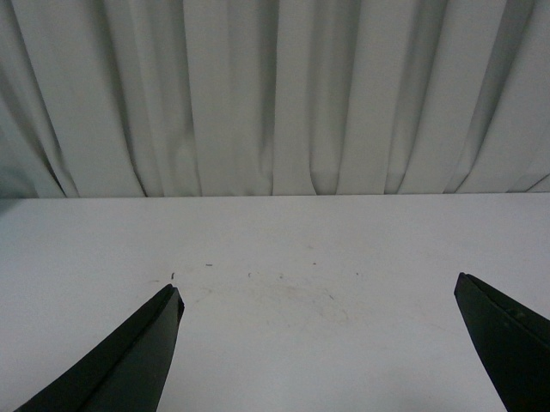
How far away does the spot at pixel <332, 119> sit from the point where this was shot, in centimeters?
It's roughly 58.8 cm from the lens.

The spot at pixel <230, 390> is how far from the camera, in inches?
The camera is 13.7 in from the spot at pixel <230, 390>.

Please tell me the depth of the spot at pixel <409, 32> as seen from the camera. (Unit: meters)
It's about 0.508 m away.

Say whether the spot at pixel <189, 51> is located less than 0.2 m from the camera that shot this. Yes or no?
no

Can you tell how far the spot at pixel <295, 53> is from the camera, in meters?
Roughly 0.506 m from the viewpoint.

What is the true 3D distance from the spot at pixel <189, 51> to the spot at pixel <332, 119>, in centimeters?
It's about 25.2 cm.

